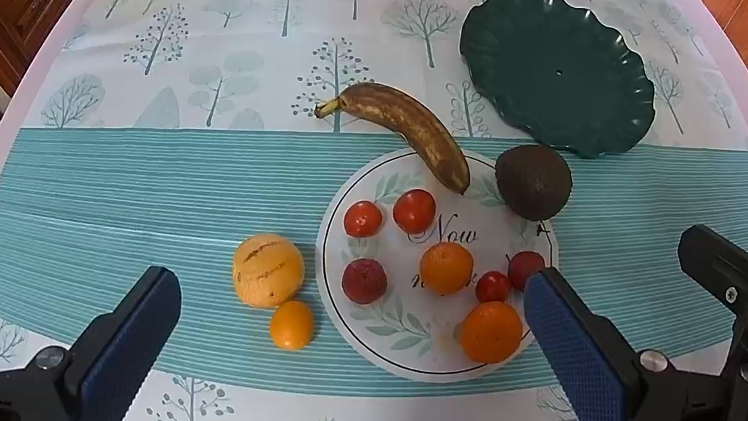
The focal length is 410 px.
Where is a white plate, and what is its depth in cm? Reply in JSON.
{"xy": [403, 333], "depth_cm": 28.9}
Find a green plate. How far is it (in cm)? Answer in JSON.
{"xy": [563, 77], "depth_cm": 41.2}
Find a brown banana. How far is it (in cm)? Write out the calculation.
Location: (389, 107)
Endpoints: (340, 94), (467, 162)
Span in pixels = √((467 - 340)² + (162 - 94)²) = 144 px
Physical span ≈ 13.2 cm
Depth = focal length × physical span / span in pixels = 410 × 13.2 / 144 = 37.6 cm
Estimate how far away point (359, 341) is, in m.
0.287
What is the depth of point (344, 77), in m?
0.423
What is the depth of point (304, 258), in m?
0.322
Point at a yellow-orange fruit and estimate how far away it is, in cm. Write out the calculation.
Location: (266, 264)
Endpoints: (232, 270), (304, 270)
Span in pixels = 304 - 232 = 72 px
Physical span ≈ 5.1 cm
Depth = focal length × physical span / span in pixels = 410 × 5.1 / 72 = 29.0 cm
